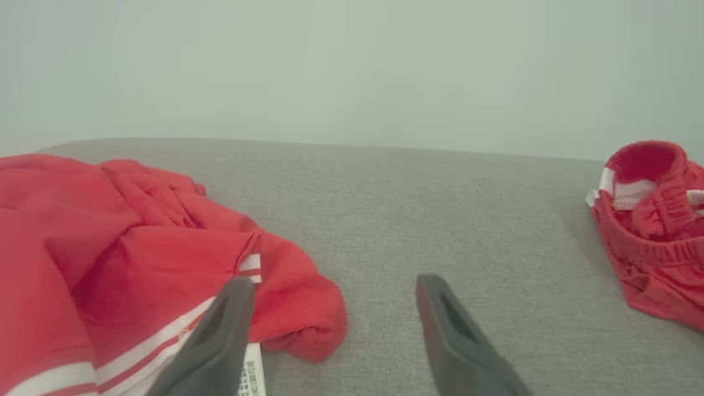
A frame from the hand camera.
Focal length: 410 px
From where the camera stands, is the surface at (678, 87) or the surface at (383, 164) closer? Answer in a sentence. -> Measured from the camera, the closer of the surface at (678, 87) and the surface at (383, 164) is the surface at (383, 164).
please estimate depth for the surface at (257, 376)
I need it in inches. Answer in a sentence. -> Relative to the camera, the surface at (257, 376) sits at a depth of 7.2 inches.
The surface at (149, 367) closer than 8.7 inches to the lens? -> Yes.
